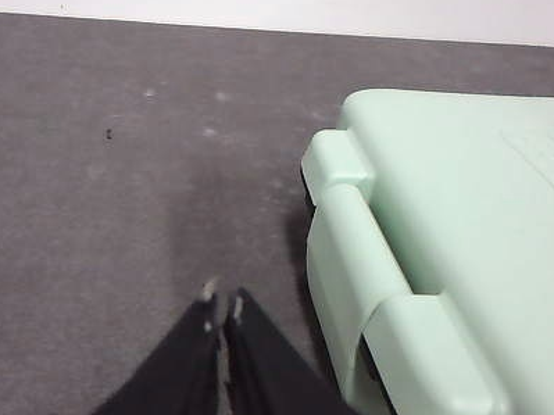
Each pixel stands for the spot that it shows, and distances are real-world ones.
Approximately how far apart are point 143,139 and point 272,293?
0.581 ft

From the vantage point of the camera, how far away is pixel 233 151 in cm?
45.7

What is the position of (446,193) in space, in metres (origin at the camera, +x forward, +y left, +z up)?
(0.268, -0.069, 0.006)

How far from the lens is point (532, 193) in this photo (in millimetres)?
276

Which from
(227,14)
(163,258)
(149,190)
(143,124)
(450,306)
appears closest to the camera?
(450,306)

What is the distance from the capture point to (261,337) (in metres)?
0.098

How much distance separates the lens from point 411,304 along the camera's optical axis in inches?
8.69

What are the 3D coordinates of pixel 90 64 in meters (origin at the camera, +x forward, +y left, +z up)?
(0.556, 0.169, 0.130)

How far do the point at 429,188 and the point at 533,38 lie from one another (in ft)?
1.956

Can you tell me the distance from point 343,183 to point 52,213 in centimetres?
17.9

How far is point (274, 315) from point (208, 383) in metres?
0.224

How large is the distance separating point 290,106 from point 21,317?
31.0 cm

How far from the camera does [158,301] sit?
0.317 m

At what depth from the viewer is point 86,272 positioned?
0.326 m

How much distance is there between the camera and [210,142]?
46.4 cm

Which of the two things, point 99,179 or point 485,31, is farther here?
point 485,31

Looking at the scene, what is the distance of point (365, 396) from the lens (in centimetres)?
24.4

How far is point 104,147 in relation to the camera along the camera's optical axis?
0.434 m

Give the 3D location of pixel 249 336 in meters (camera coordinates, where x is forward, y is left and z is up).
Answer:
(0.098, 0.004, -0.020)

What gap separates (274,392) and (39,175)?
34.7 centimetres

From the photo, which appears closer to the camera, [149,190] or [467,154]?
[467,154]

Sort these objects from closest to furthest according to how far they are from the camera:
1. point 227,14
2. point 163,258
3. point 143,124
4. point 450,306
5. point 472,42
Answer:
point 450,306 < point 163,258 < point 143,124 < point 227,14 < point 472,42

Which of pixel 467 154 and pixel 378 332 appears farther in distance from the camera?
pixel 467 154
